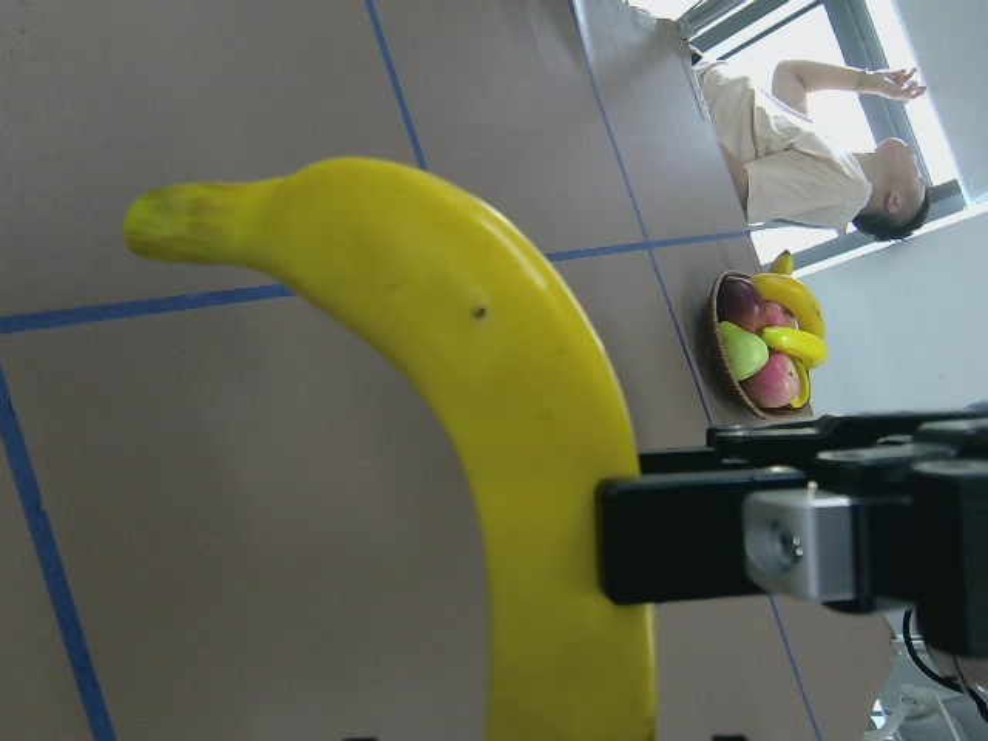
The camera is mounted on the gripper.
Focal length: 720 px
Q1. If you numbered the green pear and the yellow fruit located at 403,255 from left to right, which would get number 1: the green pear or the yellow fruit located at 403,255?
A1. the yellow fruit

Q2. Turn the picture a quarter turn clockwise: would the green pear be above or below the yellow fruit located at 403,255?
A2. below

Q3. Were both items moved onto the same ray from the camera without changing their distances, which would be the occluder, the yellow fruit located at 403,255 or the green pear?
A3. the yellow fruit

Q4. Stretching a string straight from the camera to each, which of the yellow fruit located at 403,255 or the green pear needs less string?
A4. the yellow fruit

